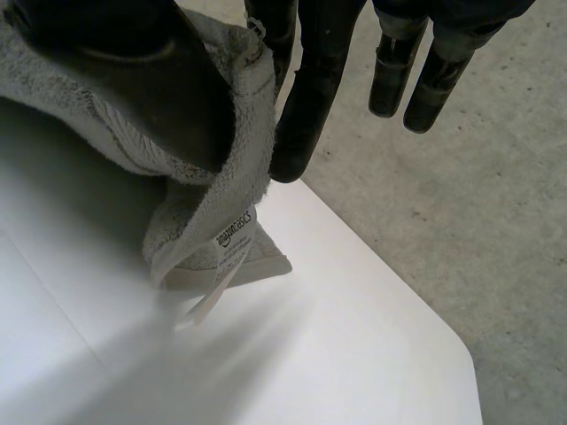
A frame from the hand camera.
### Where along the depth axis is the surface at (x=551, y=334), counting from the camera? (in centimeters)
About 57.6 centimeters from the camera.

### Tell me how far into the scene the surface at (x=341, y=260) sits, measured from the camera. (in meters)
Approximately 0.544 meters.

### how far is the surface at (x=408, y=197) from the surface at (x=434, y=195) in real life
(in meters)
Just about 0.044 meters.

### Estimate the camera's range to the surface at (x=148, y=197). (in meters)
It's about 0.339 meters away.

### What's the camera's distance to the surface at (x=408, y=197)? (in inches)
It's 25.1 inches away.

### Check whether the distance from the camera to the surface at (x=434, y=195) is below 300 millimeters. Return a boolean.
false

